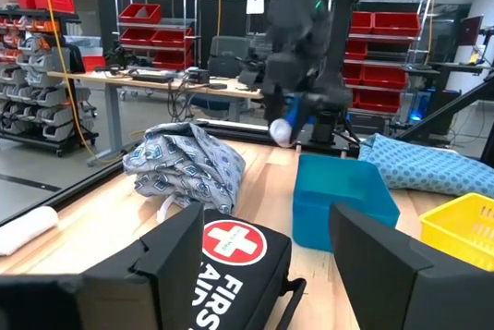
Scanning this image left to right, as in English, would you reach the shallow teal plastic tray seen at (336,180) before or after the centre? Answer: After.
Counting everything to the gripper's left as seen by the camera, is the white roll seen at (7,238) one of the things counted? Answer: Yes.
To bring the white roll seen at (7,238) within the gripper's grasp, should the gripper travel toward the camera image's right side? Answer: No.
